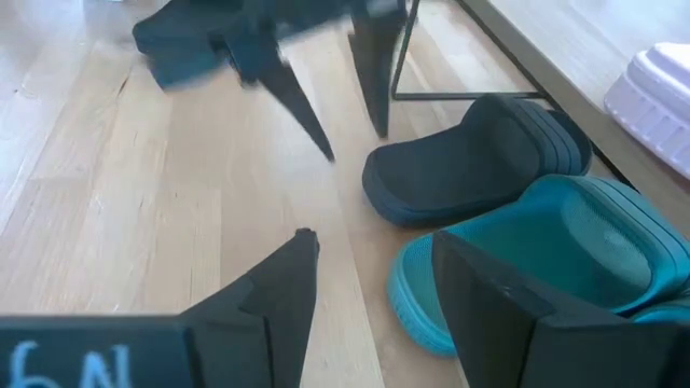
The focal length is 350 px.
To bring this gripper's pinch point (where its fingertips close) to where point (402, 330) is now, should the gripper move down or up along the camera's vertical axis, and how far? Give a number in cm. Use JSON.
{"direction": "down", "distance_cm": 6.6}

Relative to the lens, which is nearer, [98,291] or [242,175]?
[98,291]

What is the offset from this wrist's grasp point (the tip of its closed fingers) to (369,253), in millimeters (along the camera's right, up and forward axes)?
(7, -24, 144)

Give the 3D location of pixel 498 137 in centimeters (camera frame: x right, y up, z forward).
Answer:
(14.1, 5.3, 31.9)

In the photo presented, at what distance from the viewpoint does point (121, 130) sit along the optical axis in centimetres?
30.3

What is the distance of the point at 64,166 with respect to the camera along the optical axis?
270 mm

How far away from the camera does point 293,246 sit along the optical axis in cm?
9.1

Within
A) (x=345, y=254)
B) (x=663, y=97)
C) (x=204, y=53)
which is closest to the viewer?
(x=663, y=97)

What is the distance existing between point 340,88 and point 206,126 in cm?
14.9

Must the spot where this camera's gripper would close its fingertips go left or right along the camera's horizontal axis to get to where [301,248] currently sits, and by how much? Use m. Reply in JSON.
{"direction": "left", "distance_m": 0.022}

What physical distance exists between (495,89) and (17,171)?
0.48 metres

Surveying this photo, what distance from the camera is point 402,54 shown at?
386mm

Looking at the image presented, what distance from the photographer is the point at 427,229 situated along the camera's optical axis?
273 mm

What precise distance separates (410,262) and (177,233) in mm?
163

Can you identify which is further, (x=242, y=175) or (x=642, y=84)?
(x=242, y=175)

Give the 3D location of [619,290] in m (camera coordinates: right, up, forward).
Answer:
(0.198, -0.069, 0.249)

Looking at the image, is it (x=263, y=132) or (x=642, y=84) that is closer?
(x=642, y=84)

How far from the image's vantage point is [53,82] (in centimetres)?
33.4

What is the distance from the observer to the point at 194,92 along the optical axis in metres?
0.35

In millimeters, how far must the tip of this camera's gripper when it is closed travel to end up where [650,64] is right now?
117

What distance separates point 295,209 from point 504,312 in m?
0.22

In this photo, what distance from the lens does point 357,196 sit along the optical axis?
28.6 centimetres

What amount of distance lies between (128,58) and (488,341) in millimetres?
441

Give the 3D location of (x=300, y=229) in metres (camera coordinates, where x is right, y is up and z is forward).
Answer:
(-0.033, -0.025, 0.258)

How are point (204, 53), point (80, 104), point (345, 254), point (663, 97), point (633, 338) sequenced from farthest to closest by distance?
point (80, 104), point (345, 254), point (204, 53), point (663, 97), point (633, 338)

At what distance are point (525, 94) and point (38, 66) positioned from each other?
535 mm

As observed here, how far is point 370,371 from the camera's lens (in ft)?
0.66
